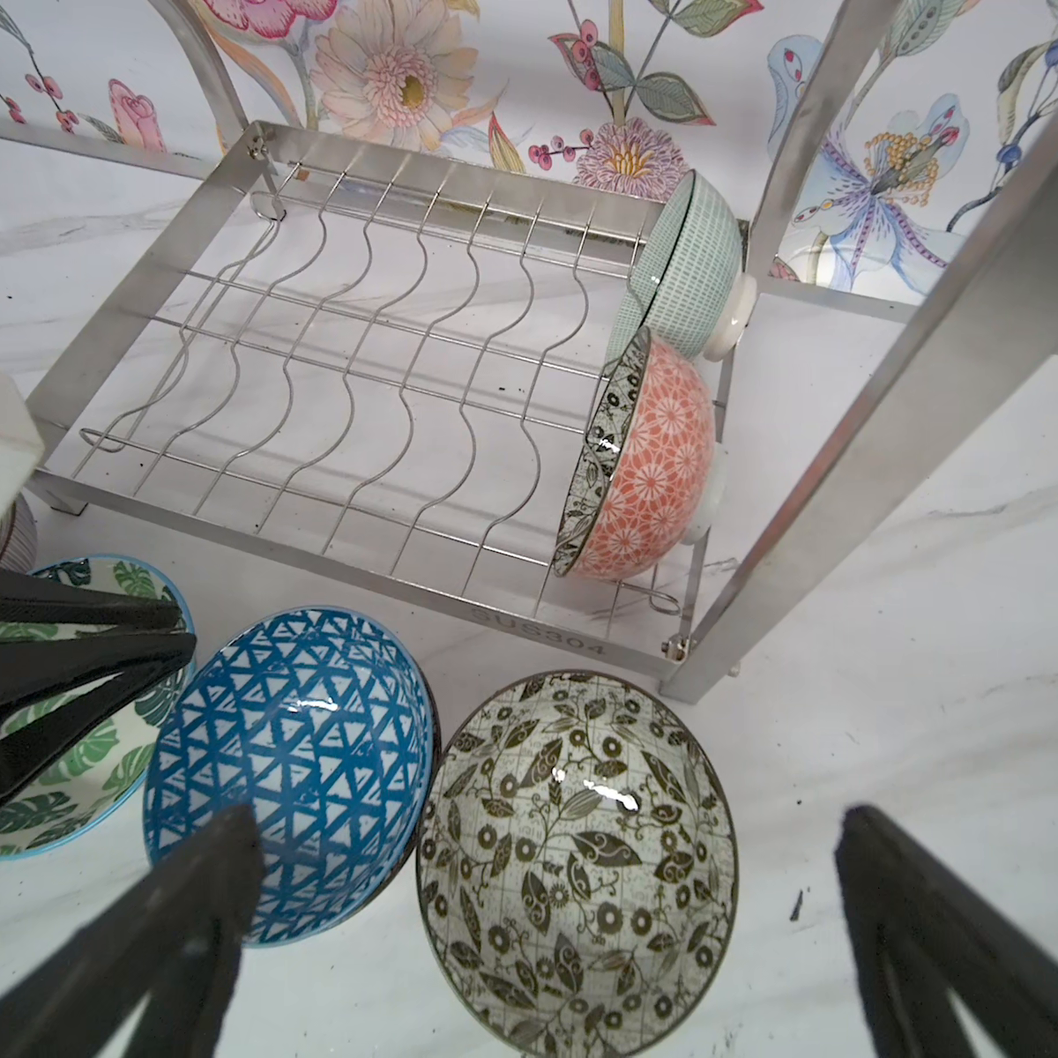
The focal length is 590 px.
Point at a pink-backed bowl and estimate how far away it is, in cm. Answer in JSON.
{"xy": [645, 460], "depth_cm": 22.6}
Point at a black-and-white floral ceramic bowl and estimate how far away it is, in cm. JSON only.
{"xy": [575, 831], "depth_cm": 26.0}
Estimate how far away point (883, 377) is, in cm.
11.9
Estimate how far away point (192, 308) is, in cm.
44.1
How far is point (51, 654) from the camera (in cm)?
17.7
